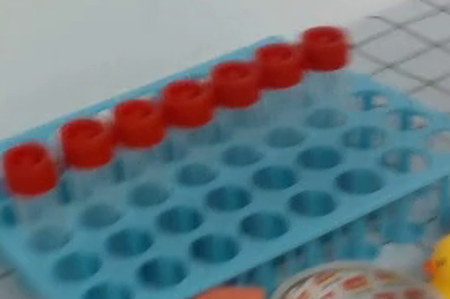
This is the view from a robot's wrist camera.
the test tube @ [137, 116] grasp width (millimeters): 25
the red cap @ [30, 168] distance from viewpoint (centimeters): 49
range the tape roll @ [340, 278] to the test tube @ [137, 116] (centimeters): 14
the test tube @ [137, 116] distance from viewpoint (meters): 0.52
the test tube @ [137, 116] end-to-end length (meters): 0.04
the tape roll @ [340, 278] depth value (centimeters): 53
